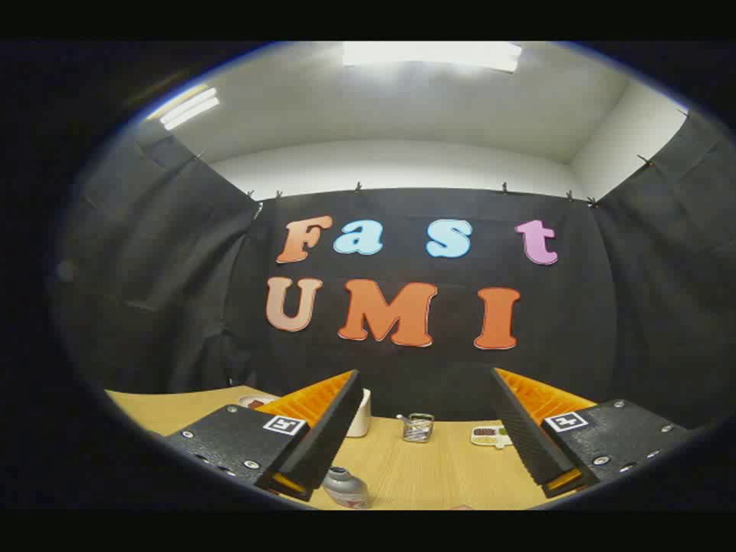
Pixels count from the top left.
**Question:** Distance between the wooden table at (441, 468) and the spot at (533, 347) please
[millimeters]
**Answer:** roughly 618 mm

**Question:** is the spot at (560, 335) behind the spot at (243, 233) depth-wise
Write 1 for yes and 0 for no.
**Answer:** 0

**Question:** How much distance separates the camera from the wooden table at (441, 468)? [millimeters]
**Answer:** Looks like 431 mm.

